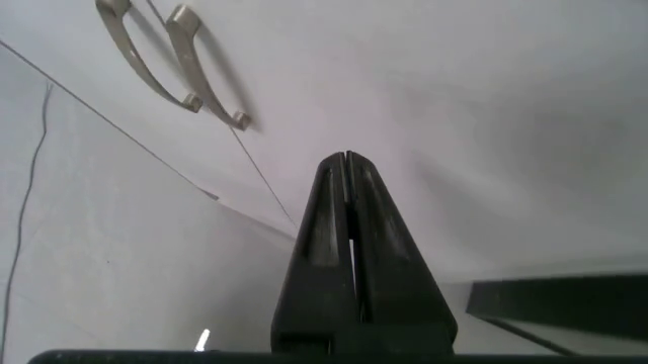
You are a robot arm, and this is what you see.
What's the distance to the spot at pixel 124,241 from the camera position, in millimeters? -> 958 millimetres
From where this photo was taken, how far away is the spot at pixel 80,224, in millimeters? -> 977 millimetres
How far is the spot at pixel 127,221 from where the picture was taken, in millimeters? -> 968 millimetres
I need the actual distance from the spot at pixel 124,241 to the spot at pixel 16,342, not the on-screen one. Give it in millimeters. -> 376 millimetres
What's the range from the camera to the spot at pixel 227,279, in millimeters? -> 928 millimetres
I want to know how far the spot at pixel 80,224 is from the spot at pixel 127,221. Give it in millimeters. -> 147 millimetres
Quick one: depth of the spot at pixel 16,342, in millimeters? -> 900 millimetres
